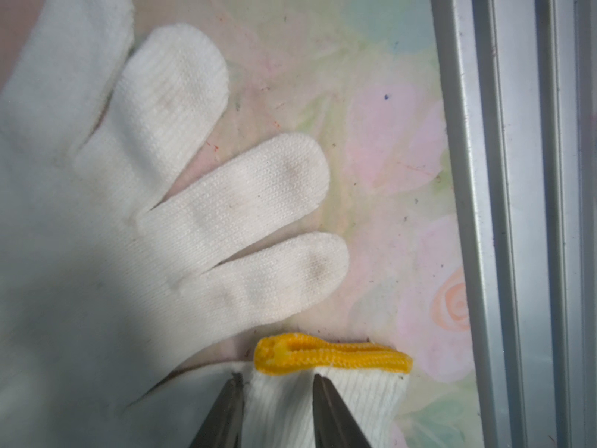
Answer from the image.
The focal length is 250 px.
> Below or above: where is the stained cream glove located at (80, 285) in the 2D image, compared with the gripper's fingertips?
above
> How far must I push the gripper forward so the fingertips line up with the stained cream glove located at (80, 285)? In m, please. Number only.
0.009
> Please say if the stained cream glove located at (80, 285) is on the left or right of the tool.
left
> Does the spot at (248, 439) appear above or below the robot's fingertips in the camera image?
below
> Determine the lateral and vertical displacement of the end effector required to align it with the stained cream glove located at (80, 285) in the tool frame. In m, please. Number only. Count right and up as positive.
(-0.069, 0.036)
